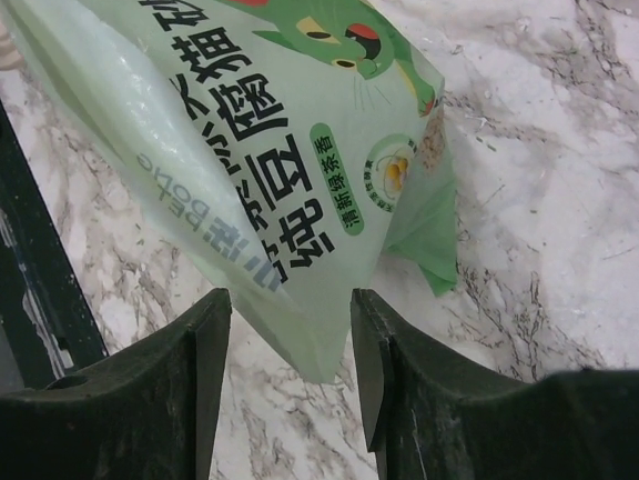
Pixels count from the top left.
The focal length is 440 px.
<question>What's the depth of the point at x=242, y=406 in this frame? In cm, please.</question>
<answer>It's 36.7 centimeters away.</answer>
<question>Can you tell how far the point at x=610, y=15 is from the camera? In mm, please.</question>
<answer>285 millimeters.</answer>
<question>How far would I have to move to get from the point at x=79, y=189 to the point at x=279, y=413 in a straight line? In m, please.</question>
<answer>Somewhere around 0.318 meters.</answer>
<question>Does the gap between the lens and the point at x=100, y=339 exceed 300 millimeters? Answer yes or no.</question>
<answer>Yes.</answer>
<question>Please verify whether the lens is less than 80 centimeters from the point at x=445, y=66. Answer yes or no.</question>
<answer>Yes.</answer>
